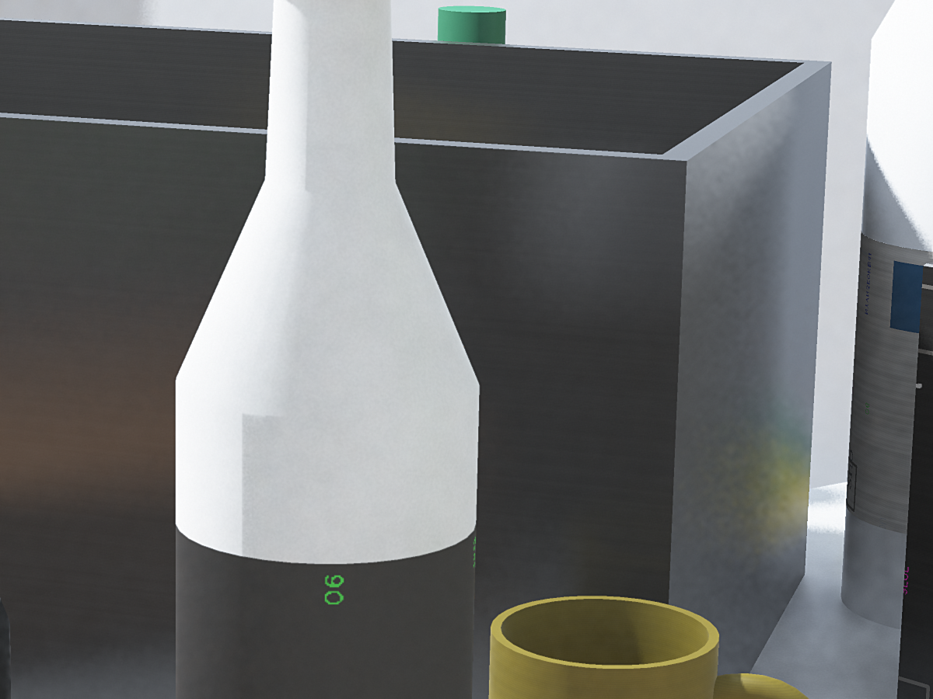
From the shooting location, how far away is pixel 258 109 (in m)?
1.166

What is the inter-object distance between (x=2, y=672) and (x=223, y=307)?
103 mm

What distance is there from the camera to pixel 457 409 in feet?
2.151

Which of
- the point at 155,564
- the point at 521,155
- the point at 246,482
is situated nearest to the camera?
the point at 246,482

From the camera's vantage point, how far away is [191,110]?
3.855 ft

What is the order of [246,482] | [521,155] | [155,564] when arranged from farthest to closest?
1. [155,564]
2. [521,155]
3. [246,482]

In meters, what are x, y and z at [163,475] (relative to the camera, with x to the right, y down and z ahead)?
(-0.100, 0.042, 0.892)

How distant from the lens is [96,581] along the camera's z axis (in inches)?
35.70

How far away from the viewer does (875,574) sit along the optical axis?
1.085 metres

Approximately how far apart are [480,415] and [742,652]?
201mm

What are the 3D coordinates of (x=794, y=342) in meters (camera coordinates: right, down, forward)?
(0.130, -0.003, 1.066)

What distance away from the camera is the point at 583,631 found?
2.743 ft

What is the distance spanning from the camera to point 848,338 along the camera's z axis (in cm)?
364.0

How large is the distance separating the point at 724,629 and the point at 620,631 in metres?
0.132

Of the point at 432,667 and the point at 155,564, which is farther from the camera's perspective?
the point at 155,564

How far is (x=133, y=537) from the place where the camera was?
0.900m

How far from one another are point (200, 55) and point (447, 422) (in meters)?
0.547

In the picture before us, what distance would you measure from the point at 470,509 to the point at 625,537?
0.188m

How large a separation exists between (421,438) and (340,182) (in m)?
0.065

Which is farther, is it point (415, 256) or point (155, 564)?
point (155, 564)

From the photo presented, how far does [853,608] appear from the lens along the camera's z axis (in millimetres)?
1101

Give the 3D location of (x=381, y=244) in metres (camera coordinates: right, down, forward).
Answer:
(-0.021, -0.025, 0.650)
